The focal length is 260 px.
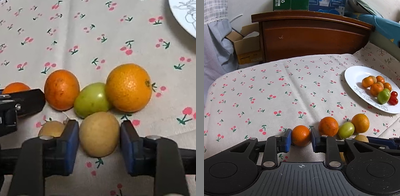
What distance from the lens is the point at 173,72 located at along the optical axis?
19.2cm

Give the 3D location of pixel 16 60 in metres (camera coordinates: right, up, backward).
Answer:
(-0.096, 0.042, -0.288)

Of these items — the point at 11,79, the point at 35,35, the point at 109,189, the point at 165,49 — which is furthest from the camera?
the point at 35,35

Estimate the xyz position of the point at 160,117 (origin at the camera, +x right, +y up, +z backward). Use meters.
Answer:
(0.043, -0.014, -0.174)

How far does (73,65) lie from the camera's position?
23.9 centimetres

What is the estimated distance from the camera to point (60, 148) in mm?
106

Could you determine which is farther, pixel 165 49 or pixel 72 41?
pixel 72 41

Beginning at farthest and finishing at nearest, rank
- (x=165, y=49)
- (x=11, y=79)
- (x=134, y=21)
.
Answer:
(x=11, y=79)
(x=134, y=21)
(x=165, y=49)

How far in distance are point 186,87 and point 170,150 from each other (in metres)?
0.10

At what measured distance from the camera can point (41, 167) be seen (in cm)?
7.9

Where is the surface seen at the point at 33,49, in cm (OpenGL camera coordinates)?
(-7.4, 5.5, -28.7)

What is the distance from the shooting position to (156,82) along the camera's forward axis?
7.60 inches

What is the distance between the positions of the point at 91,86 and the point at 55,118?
0.04m

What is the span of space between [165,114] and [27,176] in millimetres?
121

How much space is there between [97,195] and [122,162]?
0.03 m

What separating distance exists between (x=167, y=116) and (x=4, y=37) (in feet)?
0.85

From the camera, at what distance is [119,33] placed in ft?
0.80

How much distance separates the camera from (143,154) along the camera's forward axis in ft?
0.34

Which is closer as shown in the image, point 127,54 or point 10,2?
point 127,54

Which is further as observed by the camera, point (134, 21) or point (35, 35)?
point (35, 35)

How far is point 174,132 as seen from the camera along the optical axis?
6.40 inches

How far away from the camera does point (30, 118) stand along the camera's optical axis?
0.22 metres

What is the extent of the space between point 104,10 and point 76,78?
0.11 meters
